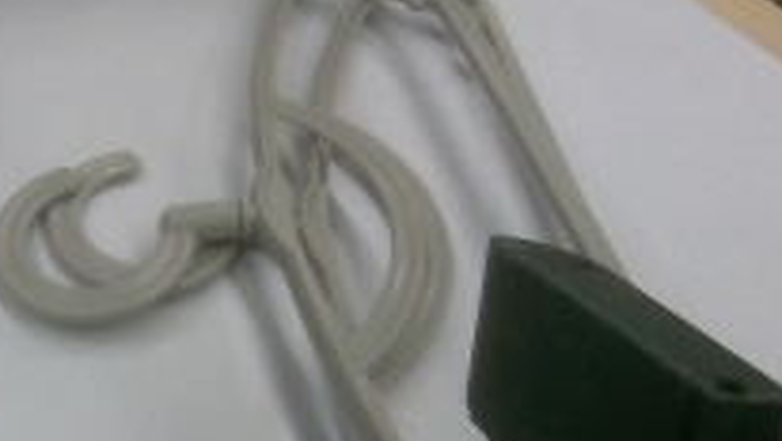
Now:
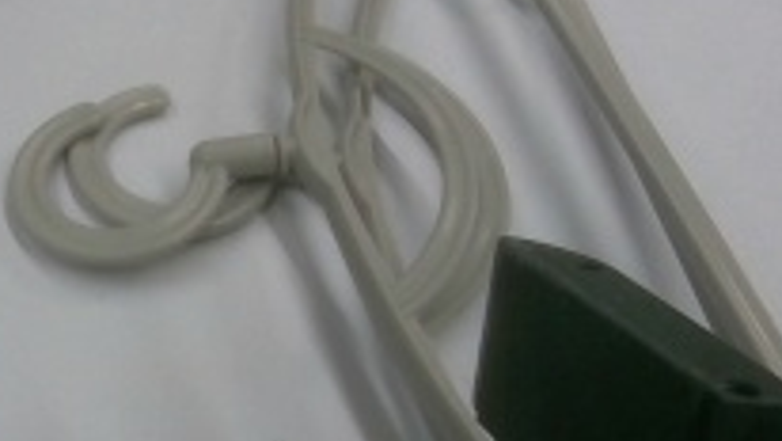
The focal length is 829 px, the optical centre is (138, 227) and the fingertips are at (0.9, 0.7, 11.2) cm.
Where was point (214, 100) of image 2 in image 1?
[182, 167]
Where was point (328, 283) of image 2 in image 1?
[287, 340]
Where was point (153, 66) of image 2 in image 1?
[125, 134]
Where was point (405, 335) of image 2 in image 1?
[356, 391]
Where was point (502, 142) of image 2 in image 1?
[447, 207]
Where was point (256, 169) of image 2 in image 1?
[220, 232]
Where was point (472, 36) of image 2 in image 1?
[421, 107]
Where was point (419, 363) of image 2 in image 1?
[369, 417]
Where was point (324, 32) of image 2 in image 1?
[285, 102]
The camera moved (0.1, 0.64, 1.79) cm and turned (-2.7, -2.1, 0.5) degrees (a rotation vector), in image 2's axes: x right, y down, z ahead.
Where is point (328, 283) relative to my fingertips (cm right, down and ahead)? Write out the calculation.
Match in image 1: (287, 340)
Lens distortion: small
Without the rotation = (287, 340) rotated by (2.7, 2.1, -0.5) degrees = (319, 300)
Shift in y = 300 - 283 = 17 px
Pixels from centre = 300 - 227 = 73 px
Depth = (focal length * move down - pixels from centre * move ahead) / shift = (829 * 0.64 - 73 * 1.79) / 17 = (530.56 - 130.67) / 17 = 399.89 / 17 = 23.5 cm
Right of the camera = (x - centre x) * depth / focal length = (328 - 138) * 23.5 / 829 = 5.4 cm
Down from the camera = (y - centre y) * depth / focal length = (283 - 227) * 23.5 / 829 = 1.6 cm
From the fingertips = (right, down, depth) - fingertips = (5.4, 1.6, 23.5) - (0.9, 0.7, 11.2) = (4.5, 0.9, 12.3) cm
Between the fingers? no
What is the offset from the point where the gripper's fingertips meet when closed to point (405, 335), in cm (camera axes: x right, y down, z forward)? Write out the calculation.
Match in image 1: (356, 391)
Lens distortion: small
Without the rotation = (356, 391) rotated by (2.7, 2.1, -0.5) degrees = (388, 350)
Shift in x = 388 - 405 = -17 px
Pixels from centre = 388 - 138 = 250 px
Depth = (focal length * move right - pixels from centre * move ahead) / shift = (829 * 0.1 - 250 * 1.79) / (-17) = (82.9 - 447.5) / (-17) = -364.6 / (-17) = 21.4 cm
Right of the camera = (x - centre x) * depth / focal length = (405 - 138) * 21.4 / 829 = 6.9 cm
Down from the camera = (y - centre y) * depth / focal length = (335 - 227) * 21.4 / 829 = 2.8 cm
From the fingertips = (right, down, depth) - fingertips = (6.9, 2.8, 21.4) - (0.9, 0.7, 11.2) = (6.0, 2.1, 10.2) cm
Between the fingers? no
